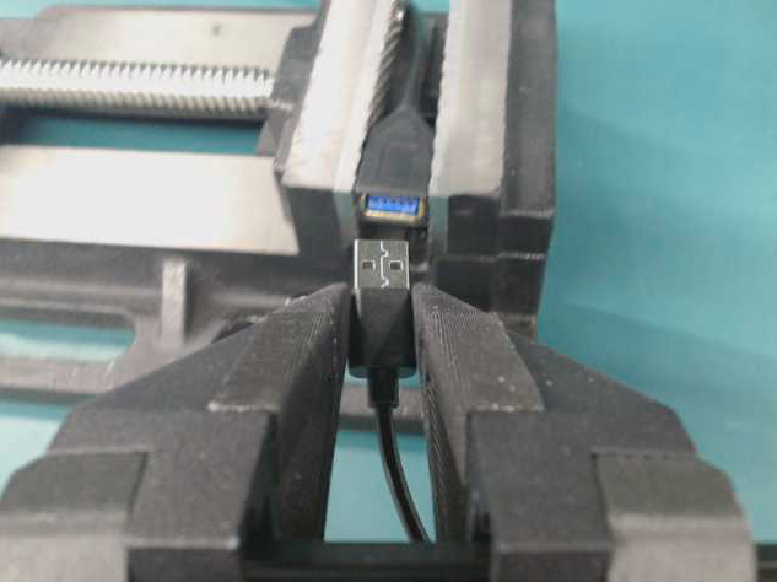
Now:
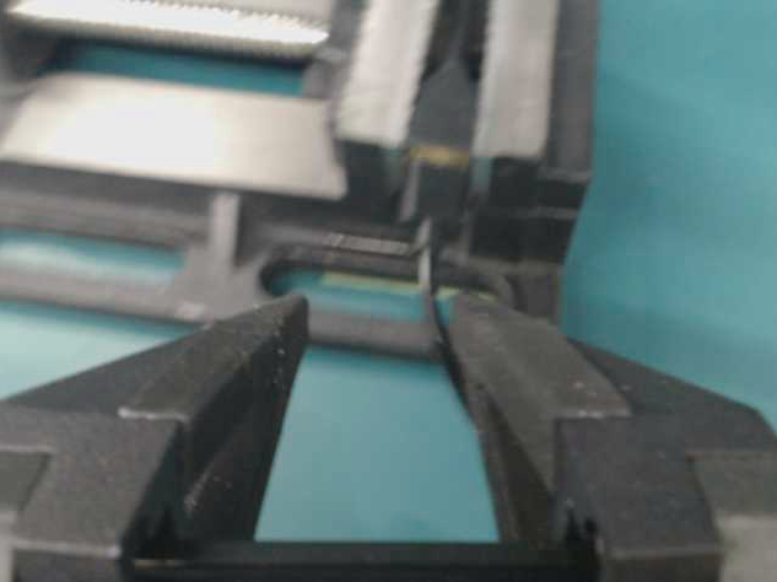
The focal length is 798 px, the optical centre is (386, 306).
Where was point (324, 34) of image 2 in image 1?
[271, 87]
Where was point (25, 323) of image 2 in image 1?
out of view
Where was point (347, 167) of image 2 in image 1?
[296, 221]
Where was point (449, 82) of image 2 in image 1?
[400, 126]
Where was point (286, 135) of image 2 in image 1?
[236, 194]
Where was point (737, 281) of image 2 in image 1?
[723, 316]
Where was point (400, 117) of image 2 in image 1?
[350, 163]
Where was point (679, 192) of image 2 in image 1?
[654, 227]
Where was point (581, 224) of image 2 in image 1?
[550, 269]
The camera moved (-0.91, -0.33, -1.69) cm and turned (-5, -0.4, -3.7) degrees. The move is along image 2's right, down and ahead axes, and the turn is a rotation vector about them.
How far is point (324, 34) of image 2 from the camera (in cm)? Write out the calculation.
In image 1: (271, 87)
Lens distortion: small
With the camera's turn undone = (271, 87) rotated by (5, 0.4, 3.7) degrees = (290, 3)
Shift in x = 290 − 324 = -34 px
Pixels from centre = 290 − 386 = -96 px
Depth = (focal length × move right − pixels from centre × move ahead) / shift = (798 × (-0.91) − (-96) × (-1.69)) / (-34) = (-726.18 − 162.24) / (-34) = -888.42 / (-34) = 26.1 cm
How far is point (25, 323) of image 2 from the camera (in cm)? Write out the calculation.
In image 1: out of view, so can't triangulate
Depth ≈ 24.4 cm
